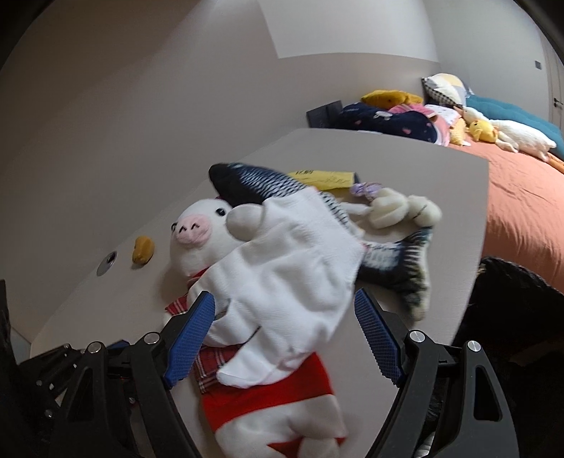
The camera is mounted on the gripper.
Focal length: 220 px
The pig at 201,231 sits 16.8 cm from the camera.
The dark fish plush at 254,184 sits 20.8 cm from the camera.
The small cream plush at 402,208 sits 19.4 cm from the camera.
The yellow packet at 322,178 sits 28.7 cm from the camera.
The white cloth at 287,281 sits 13.4 cm from the camera.
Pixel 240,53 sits 38.6 cm from the camera.
